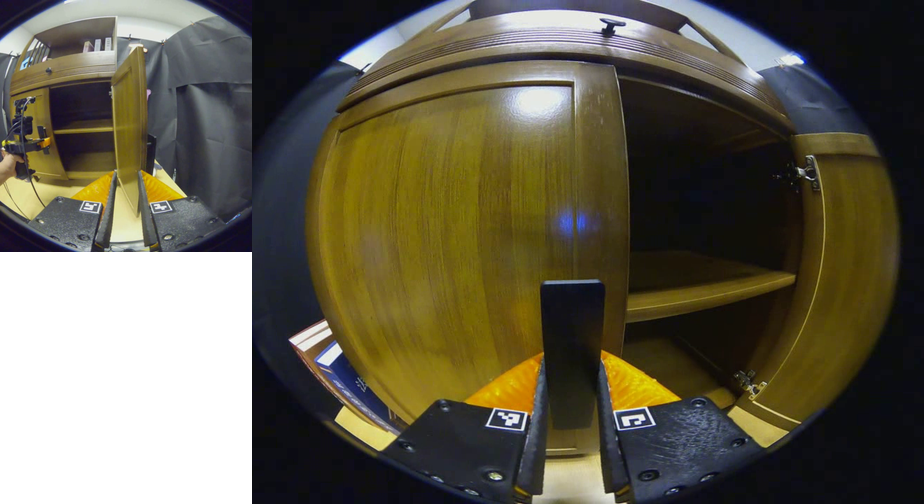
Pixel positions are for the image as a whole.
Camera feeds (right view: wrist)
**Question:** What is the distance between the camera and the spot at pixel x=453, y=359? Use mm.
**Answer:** 146 millimeters

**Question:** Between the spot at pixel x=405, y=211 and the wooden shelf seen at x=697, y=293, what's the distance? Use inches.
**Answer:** 9.4 inches

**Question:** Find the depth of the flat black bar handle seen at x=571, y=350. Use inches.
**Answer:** 4.2 inches

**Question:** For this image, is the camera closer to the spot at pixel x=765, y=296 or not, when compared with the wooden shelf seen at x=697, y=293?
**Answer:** No

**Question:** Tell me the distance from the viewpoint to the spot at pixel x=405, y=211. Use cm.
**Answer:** 11.4 centimeters

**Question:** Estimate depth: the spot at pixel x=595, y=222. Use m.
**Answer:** 0.136 meters

